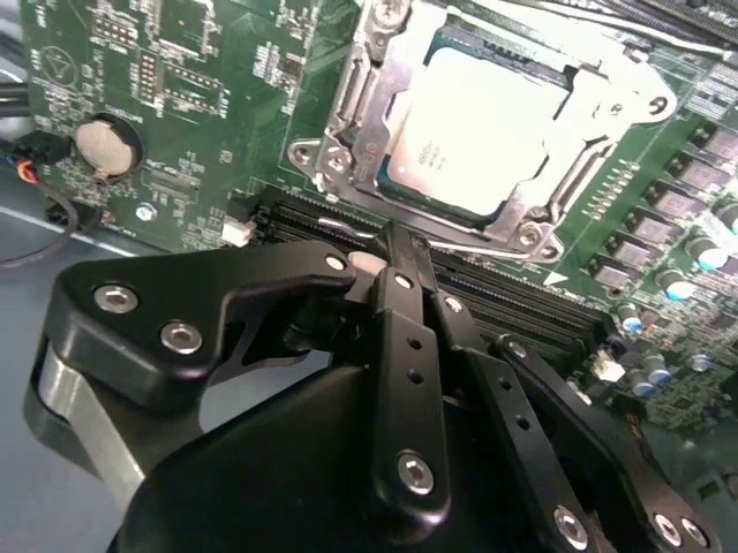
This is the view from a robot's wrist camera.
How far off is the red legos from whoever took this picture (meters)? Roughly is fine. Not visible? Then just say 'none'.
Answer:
none
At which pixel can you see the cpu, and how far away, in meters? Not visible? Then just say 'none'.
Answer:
column 479, row 131, 0.14 m
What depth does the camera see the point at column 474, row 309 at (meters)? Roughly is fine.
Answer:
0.18
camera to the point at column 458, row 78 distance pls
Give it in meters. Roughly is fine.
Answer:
0.13
